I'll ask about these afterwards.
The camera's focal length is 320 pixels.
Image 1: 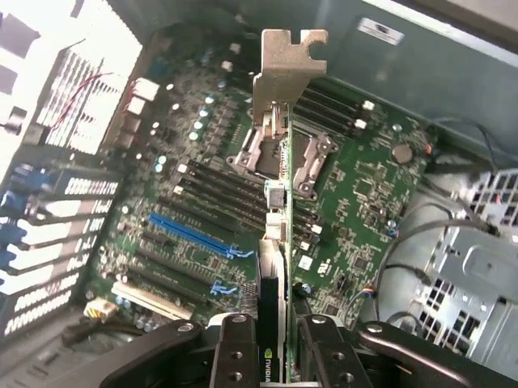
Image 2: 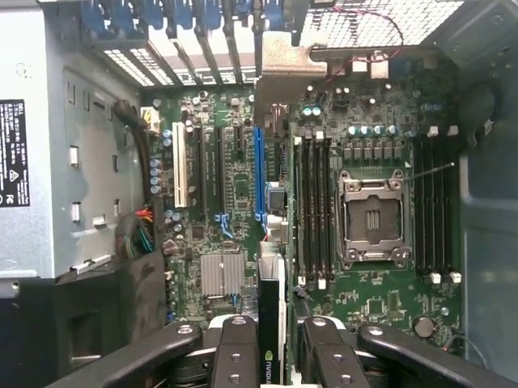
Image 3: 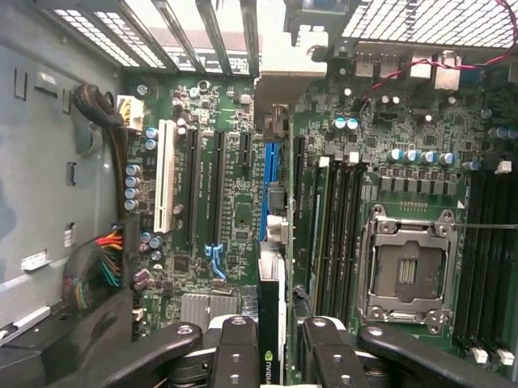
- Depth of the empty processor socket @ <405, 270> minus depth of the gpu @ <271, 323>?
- 13.3 centimetres
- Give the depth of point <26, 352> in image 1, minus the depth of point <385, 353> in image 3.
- 16.2 centimetres
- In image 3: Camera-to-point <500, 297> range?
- 25.4 centimetres
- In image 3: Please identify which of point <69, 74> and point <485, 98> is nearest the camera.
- Point <69, 74>
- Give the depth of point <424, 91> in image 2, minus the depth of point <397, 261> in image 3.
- 7.4 centimetres
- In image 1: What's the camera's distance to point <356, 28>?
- 23.3 centimetres
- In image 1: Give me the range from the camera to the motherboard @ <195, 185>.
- 33.1 centimetres
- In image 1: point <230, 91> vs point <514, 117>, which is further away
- Point <230, 91>
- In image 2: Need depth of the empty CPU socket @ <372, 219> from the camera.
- 32.9 centimetres
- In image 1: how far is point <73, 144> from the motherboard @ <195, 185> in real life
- 11.6 centimetres
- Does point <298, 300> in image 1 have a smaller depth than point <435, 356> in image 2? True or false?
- False
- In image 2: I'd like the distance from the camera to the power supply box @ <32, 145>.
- 19.0 centimetres
